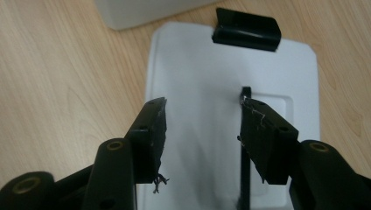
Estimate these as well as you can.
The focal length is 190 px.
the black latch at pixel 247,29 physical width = 3 cm
